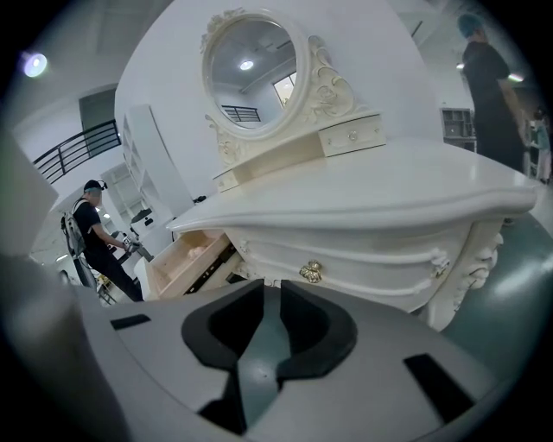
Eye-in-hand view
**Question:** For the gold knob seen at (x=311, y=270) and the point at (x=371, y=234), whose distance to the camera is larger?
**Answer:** gold knob seen at (x=311, y=270)

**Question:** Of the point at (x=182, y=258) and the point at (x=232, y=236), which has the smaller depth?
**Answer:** point at (x=232, y=236)

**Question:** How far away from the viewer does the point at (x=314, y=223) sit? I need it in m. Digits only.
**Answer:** 0.116

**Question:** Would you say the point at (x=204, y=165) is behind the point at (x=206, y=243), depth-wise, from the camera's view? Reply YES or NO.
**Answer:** YES

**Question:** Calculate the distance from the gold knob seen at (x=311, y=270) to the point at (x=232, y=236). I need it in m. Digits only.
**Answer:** 0.183

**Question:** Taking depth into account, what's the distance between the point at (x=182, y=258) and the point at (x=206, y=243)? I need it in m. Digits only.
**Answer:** 0.117

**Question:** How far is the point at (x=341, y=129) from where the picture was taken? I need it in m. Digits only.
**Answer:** 0.273

